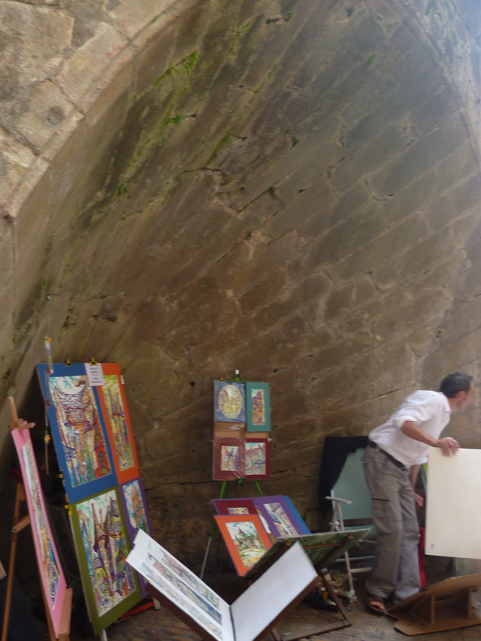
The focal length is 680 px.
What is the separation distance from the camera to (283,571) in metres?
2.92

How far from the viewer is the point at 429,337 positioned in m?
4.94

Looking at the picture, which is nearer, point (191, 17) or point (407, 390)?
point (191, 17)

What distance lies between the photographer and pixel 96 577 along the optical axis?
3.37m

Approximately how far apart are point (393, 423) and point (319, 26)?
7.45 feet

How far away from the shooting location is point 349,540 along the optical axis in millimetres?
3506

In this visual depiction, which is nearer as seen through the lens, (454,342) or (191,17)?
(191,17)

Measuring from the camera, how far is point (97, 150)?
2401mm

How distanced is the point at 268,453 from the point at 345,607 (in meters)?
1.08

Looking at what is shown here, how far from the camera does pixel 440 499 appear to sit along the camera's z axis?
3.94 meters

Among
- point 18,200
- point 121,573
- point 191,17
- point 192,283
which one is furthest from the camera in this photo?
point 192,283

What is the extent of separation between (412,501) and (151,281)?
215cm

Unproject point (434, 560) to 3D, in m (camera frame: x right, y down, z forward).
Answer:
(1.37, 1.70, 4.66)

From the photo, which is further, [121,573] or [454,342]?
[454,342]

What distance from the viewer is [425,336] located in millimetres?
4936

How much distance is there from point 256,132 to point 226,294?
1108 millimetres

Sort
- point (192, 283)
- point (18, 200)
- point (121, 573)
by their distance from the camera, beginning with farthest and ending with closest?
point (192, 283) > point (121, 573) > point (18, 200)

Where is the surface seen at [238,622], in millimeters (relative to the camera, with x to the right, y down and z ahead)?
(-12, 1321, 2891)

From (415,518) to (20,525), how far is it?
8.84 ft

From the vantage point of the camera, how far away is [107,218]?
3056 millimetres

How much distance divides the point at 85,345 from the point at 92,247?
1053 mm

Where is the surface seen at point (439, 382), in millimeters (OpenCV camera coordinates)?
(1476, 457, 4966)

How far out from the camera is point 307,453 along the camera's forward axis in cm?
496
